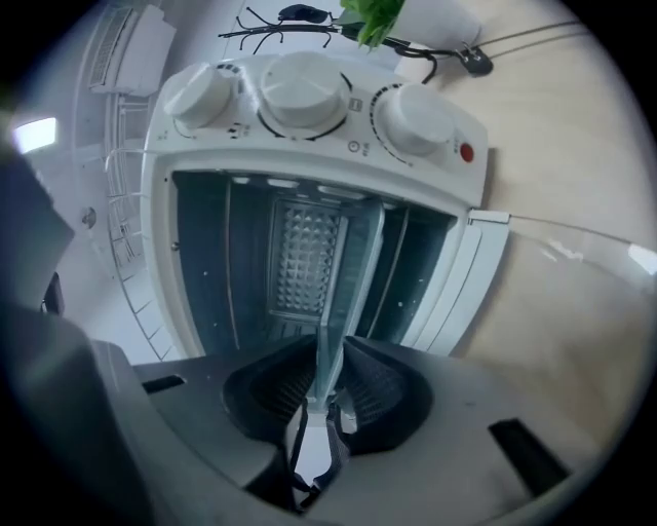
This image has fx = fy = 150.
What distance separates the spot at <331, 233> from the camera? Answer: The estimated depth of the spot at <331, 233> from the camera is 33.2 centimetres.
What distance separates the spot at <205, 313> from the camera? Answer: The estimated depth of the spot at <205, 313> from the camera is 13.8 centimetres.
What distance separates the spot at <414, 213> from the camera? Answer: The estimated depth of the spot at <414, 213> from the camera is 14.1 centimetres.
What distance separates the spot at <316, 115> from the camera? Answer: The estimated depth of the spot at <316, 115> from the camera is 5.7 centimetres.
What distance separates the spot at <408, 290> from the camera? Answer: The estimated depth of the spot at <408, 290> from the camera is 15.3 centimetres.
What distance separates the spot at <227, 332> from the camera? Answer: The estimated depth of the spot at <227, 332> from the camera is 18.0 centimetres.
